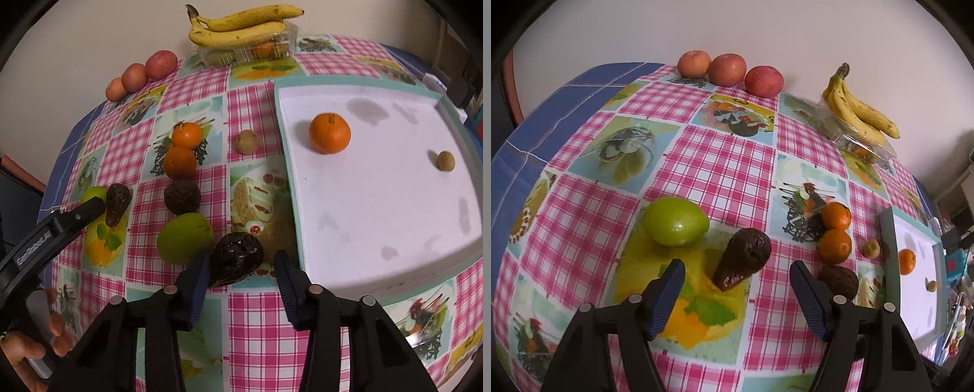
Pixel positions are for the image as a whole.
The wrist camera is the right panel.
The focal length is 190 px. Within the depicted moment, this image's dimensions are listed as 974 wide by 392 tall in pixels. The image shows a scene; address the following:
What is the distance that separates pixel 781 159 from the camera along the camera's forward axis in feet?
0.757

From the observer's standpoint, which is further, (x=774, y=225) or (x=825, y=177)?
(x=825, y=177)

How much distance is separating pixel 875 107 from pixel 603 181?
0.580m

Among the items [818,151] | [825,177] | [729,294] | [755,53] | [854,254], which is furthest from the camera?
[755,53]

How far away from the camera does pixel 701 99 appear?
262 millimetres

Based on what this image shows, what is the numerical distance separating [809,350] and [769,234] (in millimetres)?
125

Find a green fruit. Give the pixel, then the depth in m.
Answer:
(675, 222), 0.129 m

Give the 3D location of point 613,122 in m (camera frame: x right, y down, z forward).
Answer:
(-0.176, -0.129, 0.203)

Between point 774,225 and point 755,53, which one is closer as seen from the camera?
point 774,225

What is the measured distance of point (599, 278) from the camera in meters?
0.117

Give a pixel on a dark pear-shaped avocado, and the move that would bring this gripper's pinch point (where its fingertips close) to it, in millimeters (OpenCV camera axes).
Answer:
(745,256), offset (7, -2, 2)

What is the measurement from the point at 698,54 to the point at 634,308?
1.391 ft

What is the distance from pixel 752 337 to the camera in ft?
0.415

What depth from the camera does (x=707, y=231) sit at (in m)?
0.164

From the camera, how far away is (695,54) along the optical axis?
272 millimetres

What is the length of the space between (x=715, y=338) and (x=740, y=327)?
0.91 inches

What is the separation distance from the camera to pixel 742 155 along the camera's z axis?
21.9cm

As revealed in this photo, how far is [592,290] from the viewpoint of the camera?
0.111 metres

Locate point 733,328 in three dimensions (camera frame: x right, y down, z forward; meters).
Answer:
(-0.002, 0.094, 0.127)
